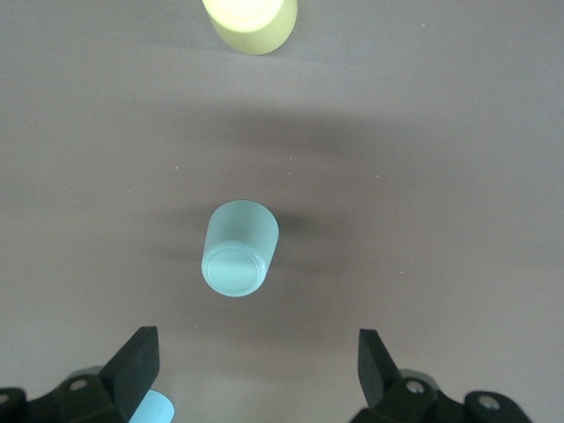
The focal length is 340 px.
If you measured straight from the yellow cup at 251,22 to the spot at pixel 13,113 with a ruler, what would you get?
A. 535 millimeters
B. 1084 millimeters
C. 264 millimeters
C
Which of these is closer to the viewer: the spot at pixel 13,113 or the yellow cup at 251,22?
A. the spot at pixel 13,113
B. the yellow cup at 251,22
B
Between the spot at pixel 166,181 and the spot at pixel 296,327, what's the distance?
A. 461 millimeters
B. 1842 millimeters
C. 231 millimeters
D. 922 millimeters
C
Say how far the spot at pixel 251,23 is from the spot at pixel 171,273.
A. 280 millimeters
B. 175 millimeters
A
Now find how far the spot at pixel 46,179 is from the spot at pixel 432,325.
A. 467 millimeters
B. 806 millimeters
A
How much distance separates the camera from the spot at pixel 171,273?
A. 923 millimeters
B. 1414 millimeters
C. 394 millimeters
D. 603 millimeters
C
